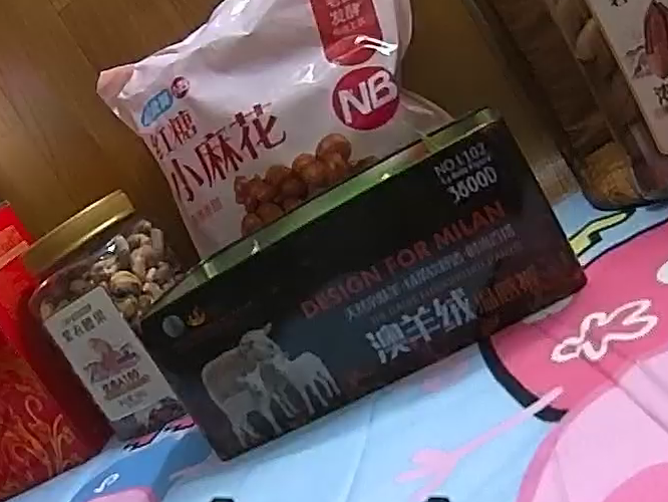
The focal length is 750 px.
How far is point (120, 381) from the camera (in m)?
0.492
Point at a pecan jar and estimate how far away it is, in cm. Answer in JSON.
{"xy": [640, 25], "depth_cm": 30.3}
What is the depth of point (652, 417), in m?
0.203
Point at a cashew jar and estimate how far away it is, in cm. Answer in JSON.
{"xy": [108, 316], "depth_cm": 47.3}
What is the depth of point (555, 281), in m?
0.314
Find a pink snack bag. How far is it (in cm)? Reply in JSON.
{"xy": [274, 95], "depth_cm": 45.3}
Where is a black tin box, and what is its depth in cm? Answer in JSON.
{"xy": [364, 306], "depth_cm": 32.9}
